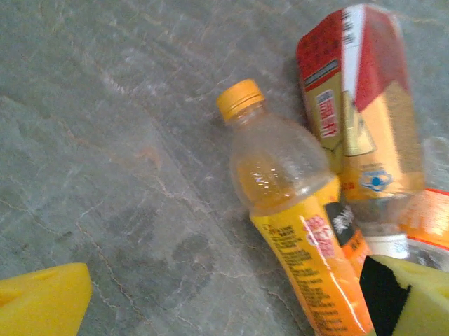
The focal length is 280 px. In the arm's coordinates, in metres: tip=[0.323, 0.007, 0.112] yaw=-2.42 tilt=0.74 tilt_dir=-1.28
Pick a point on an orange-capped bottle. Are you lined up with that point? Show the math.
Orange-capped bottle: pixel (295, 203)
Going straight down, the gripper lands at: (173, 249)
Gap right in the image: about 0.058 m
Gap up in the image: about 0.028 m
Image right, in the arm's axes = (cos(yaw), sin(yaw)) = (cos(-2.42), sin(-2.42)) = (-0.751, -0.661)
Image up, in the arm's axes = (-sin(yaw), cos(yaw)) = (0.661, -0.751)
Move = gap right * image right + gap up * image up = 0.058 * (-0.751, -0.661) + 0.028 * (0.661, -0.751) = (-0.025, -0.059) m
New position = tip + move = (0.323, 0.007) + (-0.025, -0.059) = (0.298, -0.052) m
Distance to move = sqrt((-0.025)^2 + (-0.059)^2) = 0.064 m
Lined up (within 0.02 m)? 0.064 >= 0.02, so no
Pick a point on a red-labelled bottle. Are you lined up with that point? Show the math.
Red-labelled bottle: pixel (361, 91)
Going straight down, the gripper lands at: (173, 249)
Gap right in the image: about 0.112 m
Gap up in the image: about 0.104 m
Image right, in the arm's axes = (cos(yaw), sin(yaw)) = (cos(-2.42), sin(-2.42)) = (-0.751, -0.661)
Image up, in the arm's axes = (-sin(yaw), cos(yaw)) = (0.661, -0.751)
Move = gap right * image right + gap up * image up = 0.112 * (-0.751, -0.661) + 0.104 * (0.661, -0.751) = (-0.015, -0.152) m
New position = tip + move = (0.323, 0.007) + (-0.015, -0.152) = (0.308, -0.145) m
Distance to move = sqrt((-0.015)^2 + (-0.152)^2) = 0.153 m
Lined up (within 0.02 m)? 0.153 >= 0.02, so no
